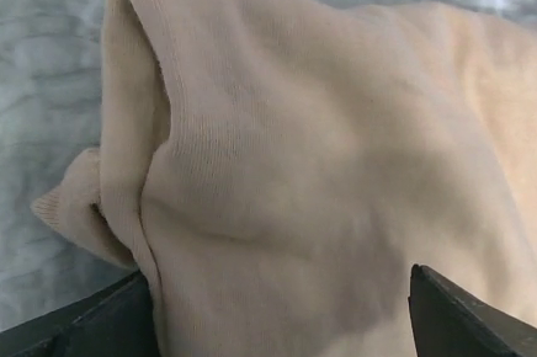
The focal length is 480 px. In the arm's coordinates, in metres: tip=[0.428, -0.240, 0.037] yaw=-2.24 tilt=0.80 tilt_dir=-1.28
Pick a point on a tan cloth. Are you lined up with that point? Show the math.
Tan cloth: at (301, 148)
Spot straight below the gripper: (289, 273)
Offset right in the picture ≈ -0.001 m
Offset up in the picture ≈ 0.040 m
Picture right, in the arm's axes = (cos(yaw), sin(yaw)) = (cos(-2.24), sin(-2.24)) = (-0.620, -0.784)
Picture up, in the arm's axes = (-sin(yaw), cos(yaw)) = (0.784, -0.620)
Move = offset right × picture right + offset up × picture up = -0.001 × (-0.620, -0.784) + 0.040 × (0.784, -0.620) = (0.032, -0.024) m
Goal = tip + move = (0.428, -0.240) + (0.032, -0.024) = (0.460, -0.264) m
Distance to move = √(0.032² + (-0.024)²) = 0.040 m
Lined up (within 0.02 m)? 0.040 ≥ 0.02, so no
